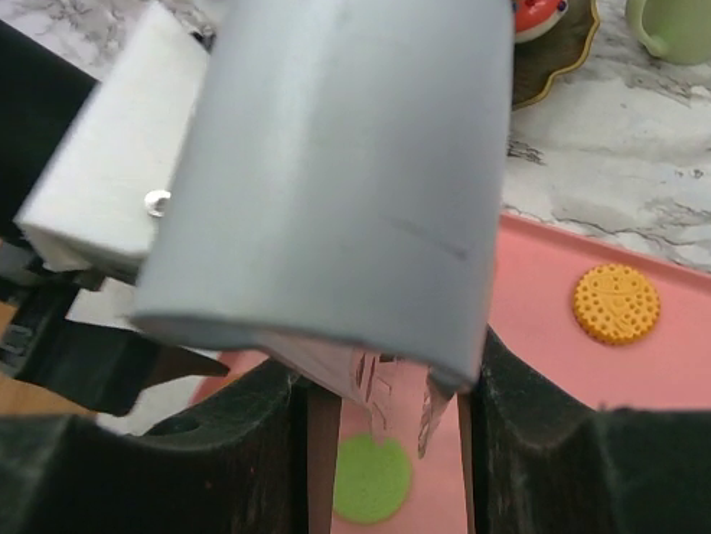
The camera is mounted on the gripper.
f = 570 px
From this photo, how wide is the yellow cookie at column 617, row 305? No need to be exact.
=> 5 centimeters
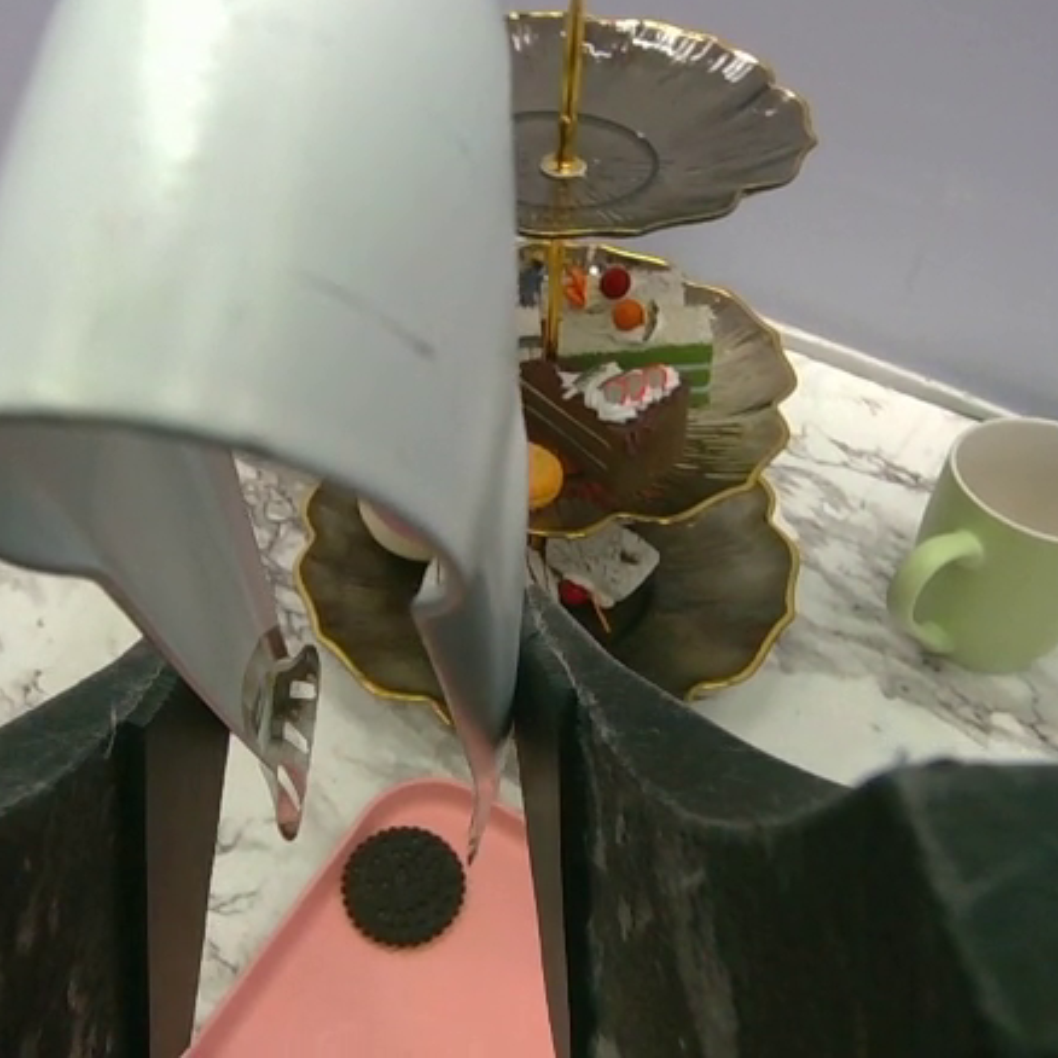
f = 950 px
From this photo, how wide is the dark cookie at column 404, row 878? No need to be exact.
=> 5 centimeters
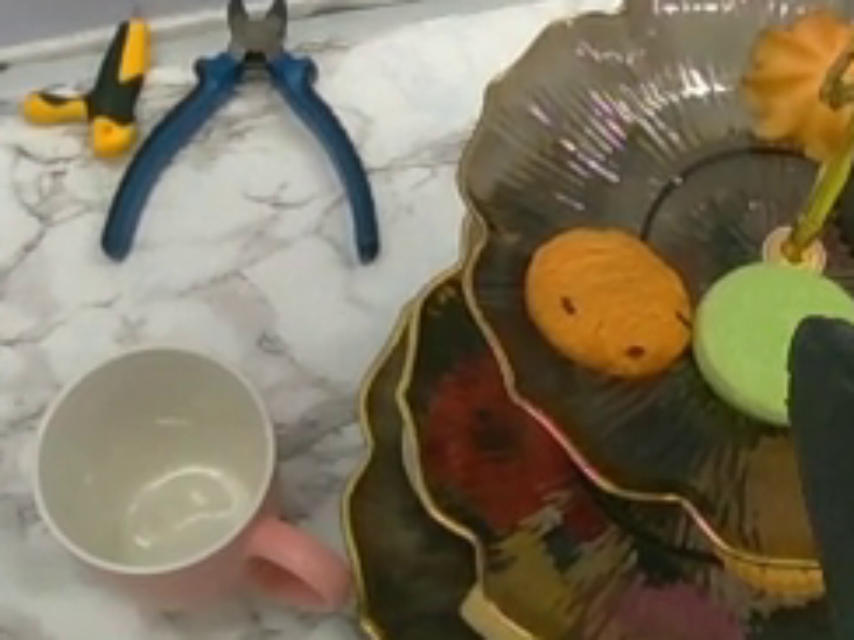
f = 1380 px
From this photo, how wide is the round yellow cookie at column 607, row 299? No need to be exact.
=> 4 centimeters
